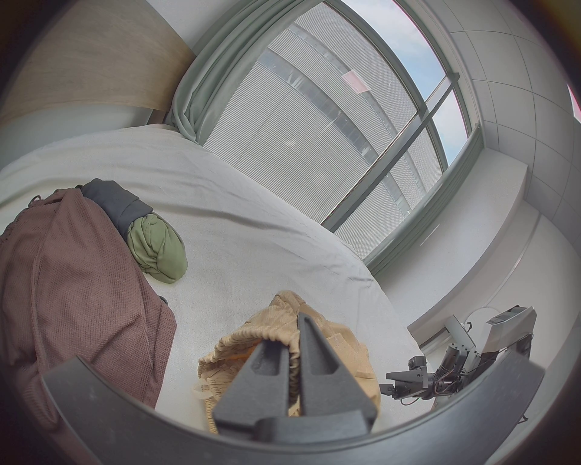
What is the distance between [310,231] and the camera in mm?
1014

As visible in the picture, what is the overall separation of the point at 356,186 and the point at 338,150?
400mm

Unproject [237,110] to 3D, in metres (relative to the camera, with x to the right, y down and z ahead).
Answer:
(-0.367, -0.862, 0.899)

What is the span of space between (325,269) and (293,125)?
3.421 ft

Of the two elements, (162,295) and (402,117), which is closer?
(162,295)

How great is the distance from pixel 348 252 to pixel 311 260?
791 mm

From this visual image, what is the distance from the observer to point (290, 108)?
38.01 inches

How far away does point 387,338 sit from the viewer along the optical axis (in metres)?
0.534

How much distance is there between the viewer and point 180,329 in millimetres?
179

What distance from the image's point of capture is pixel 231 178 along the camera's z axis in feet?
2.602

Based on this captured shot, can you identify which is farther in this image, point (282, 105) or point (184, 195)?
point (282, 105)

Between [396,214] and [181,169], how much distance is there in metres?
1.957

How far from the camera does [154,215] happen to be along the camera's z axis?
0.243m

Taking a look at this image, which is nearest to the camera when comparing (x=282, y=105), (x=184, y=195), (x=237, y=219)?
(x=184, y=195)

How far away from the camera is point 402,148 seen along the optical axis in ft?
3.756

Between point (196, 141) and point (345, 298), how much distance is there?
125.0 centimetres

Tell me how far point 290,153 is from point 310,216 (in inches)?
24.33

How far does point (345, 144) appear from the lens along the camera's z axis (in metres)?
1.192

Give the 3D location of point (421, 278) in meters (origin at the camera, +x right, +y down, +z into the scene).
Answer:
(1.573, 0.547, 1.494)

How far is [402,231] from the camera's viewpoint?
1579 millimetres

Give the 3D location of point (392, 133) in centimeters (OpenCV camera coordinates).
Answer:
(98.1, -95.9, 118.7)

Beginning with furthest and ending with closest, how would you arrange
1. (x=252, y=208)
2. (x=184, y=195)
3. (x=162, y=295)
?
(x=252, y=208), (x=184, y=195), (x=162, y=295)

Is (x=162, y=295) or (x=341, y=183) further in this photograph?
(x=341, y=183)
